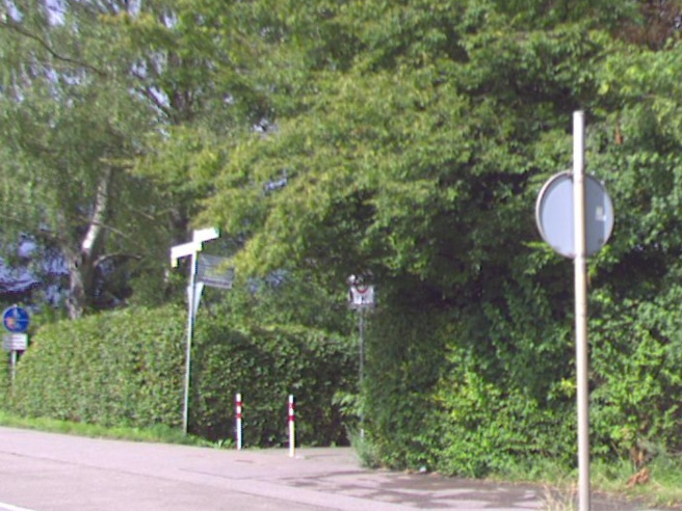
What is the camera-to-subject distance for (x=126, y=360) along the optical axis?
67.3 feet

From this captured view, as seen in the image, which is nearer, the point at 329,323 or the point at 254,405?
the point at 254,405

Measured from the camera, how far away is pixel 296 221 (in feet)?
40.5

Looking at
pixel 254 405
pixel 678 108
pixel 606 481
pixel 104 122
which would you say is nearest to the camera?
pixel 678 108

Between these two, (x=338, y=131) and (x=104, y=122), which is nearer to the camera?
(x=338, y=131)

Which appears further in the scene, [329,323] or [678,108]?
[329,323]

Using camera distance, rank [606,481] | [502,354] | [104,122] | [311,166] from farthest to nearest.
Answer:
[104,122] > [311,166] > [502,354] > [606,481]

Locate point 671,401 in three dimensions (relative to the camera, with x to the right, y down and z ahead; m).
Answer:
(3.83, 1.64, 11.56)

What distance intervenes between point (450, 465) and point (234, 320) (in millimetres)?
9745

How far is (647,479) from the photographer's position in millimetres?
11124

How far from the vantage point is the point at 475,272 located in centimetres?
1169

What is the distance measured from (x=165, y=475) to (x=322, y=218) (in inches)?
157

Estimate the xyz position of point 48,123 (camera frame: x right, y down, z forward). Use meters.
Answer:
(-5.69, -2.54, 22.01)

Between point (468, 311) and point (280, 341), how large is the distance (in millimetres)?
8216

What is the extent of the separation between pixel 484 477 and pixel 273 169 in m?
4.52

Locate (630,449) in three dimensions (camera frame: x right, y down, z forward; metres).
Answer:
(3.31, 2.15, 11.43)

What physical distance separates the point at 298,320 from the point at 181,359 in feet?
11.7

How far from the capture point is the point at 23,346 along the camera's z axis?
25.2m

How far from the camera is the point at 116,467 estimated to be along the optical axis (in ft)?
47.4

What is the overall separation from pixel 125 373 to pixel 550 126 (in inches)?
443

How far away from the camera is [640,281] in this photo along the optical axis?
38.9 feet

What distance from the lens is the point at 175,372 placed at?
1970cm

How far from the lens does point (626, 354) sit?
1167 cm
